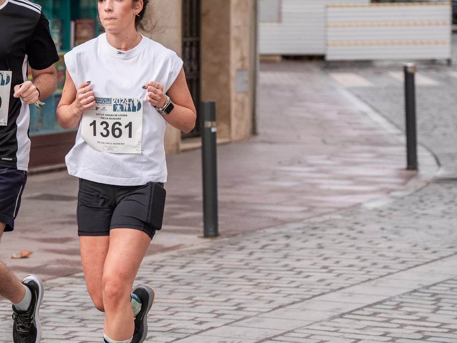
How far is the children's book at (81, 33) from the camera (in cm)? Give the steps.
Opposite edges: (78, 18), (78, 44)
Physical span: about 28.5 cm
Span in pixels = 44 - 18 = 26 px
Focal length: about 2290 px
Distance = focal length * physical span / span in pixels = 2290 * 28.5 / 26 = 2510.2 cm
